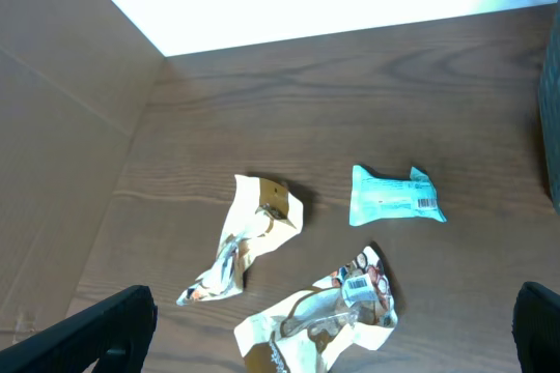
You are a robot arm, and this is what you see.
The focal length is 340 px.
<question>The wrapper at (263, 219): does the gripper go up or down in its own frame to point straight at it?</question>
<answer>down</answer>
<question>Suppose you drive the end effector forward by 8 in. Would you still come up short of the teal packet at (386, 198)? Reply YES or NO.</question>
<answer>YES</answer>
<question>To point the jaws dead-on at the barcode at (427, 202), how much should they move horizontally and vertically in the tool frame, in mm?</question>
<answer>right: 145 mm, down: 134 mm</answer>
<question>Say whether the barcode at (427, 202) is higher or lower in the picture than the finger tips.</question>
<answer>higher</answer>
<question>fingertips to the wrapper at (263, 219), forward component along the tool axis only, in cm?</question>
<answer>33.6 cm</answer>
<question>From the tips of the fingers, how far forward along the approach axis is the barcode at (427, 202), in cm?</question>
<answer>30.5 cm</answer>
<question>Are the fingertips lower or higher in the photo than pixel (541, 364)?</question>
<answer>higher</answer>
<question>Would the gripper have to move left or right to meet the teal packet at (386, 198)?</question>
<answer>right</answer>
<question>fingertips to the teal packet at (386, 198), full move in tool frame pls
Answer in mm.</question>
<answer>right: 95 mm, down: 136 mm, forward: 320 mm</answer>
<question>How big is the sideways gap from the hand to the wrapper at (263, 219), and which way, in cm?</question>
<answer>left: 7.0 cm</answer>
